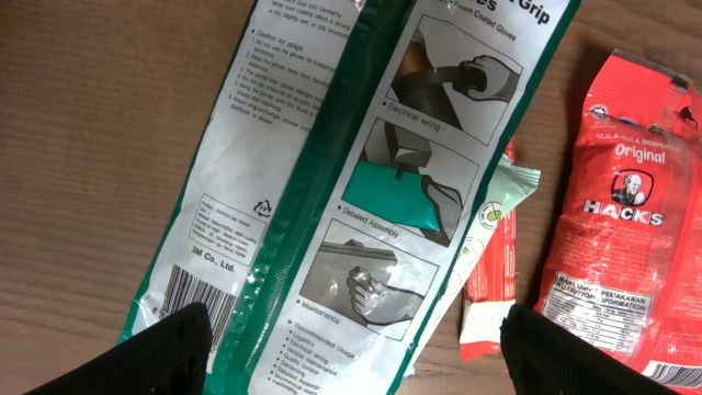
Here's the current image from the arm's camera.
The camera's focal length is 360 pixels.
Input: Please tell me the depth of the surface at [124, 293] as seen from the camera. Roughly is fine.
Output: Close to 183mm.
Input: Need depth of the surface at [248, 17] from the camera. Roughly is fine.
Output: 163mm.
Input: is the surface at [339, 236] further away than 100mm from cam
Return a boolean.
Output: true
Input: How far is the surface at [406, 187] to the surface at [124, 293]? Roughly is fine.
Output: Straight line: 155mm.
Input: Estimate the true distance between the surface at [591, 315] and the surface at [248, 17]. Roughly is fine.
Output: 215mm
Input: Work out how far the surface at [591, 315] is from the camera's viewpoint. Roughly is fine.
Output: It's 170mm away.
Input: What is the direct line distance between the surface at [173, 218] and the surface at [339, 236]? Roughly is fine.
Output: The distance is about 89mm.
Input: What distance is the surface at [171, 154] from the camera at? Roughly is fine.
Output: That's 177mm.
